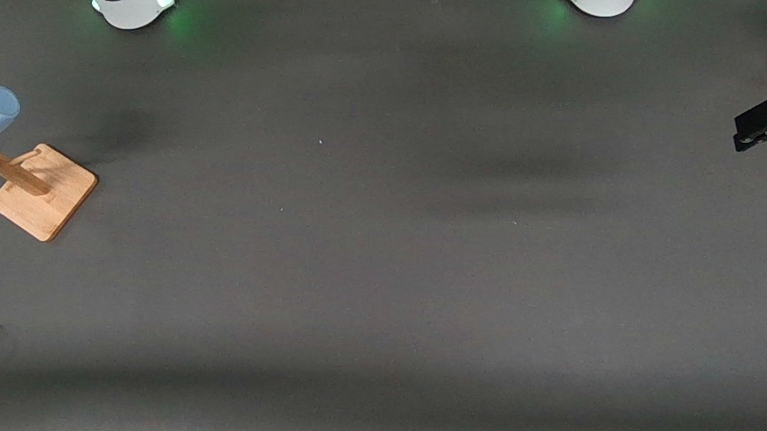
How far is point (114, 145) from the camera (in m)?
1.17
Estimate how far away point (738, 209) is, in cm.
106.2
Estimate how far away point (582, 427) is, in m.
0.95
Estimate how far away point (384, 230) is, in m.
1.08
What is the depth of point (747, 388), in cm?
95.4
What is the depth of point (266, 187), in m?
1.12
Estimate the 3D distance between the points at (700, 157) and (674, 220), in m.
0.15
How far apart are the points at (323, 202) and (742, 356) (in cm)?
77.8
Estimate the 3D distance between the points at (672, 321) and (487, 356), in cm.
33.0
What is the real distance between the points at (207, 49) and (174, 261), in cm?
46.9
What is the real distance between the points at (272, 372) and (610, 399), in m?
0.57
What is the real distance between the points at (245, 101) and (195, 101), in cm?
10.6
